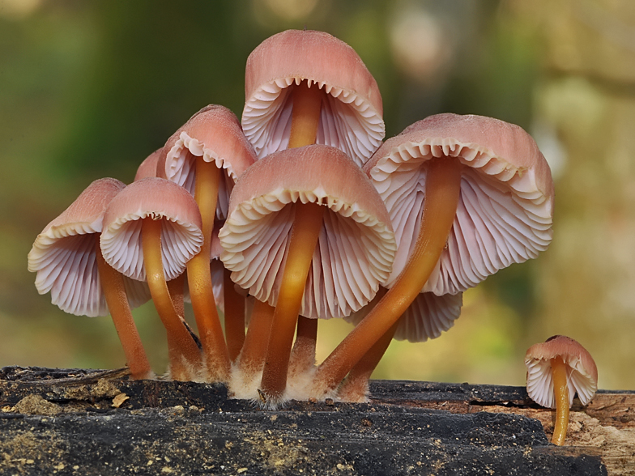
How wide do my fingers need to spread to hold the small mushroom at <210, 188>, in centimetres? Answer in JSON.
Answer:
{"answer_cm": 0.9}
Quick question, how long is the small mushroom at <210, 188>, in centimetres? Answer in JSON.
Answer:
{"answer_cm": 3.3}
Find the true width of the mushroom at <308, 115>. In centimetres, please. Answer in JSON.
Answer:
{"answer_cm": 1.6}
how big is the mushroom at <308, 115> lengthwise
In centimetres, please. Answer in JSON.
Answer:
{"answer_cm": 3.9}
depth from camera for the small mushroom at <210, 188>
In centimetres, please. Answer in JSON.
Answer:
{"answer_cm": 9.5}
